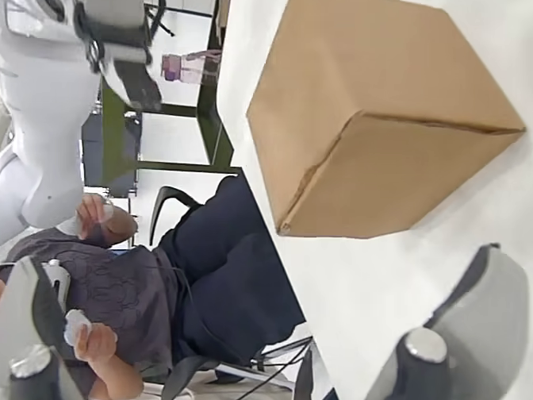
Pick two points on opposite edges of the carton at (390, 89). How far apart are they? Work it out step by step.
Real size: about 11.5 cm
Edges: (368, 238), (404, 1)
Size in pixels = sqrt((404 - 368)^2 + (238 - 1)^2) = 240 px
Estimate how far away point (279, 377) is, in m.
1.019
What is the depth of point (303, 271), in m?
0.343
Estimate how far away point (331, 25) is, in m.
0.149
